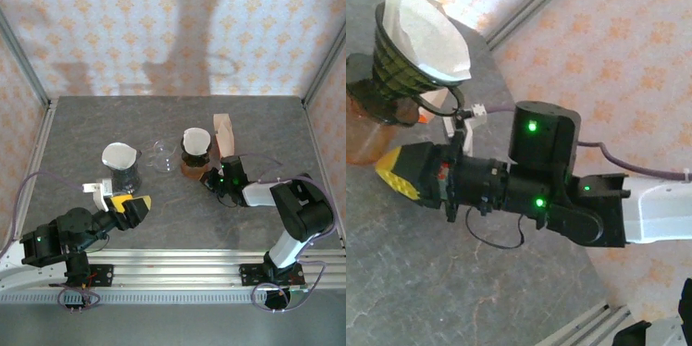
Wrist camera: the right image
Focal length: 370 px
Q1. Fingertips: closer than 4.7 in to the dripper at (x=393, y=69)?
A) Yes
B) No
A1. B

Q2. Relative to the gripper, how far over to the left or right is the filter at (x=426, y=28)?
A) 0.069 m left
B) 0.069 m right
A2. A

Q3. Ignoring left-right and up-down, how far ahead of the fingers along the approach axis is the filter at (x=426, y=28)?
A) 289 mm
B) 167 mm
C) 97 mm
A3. A

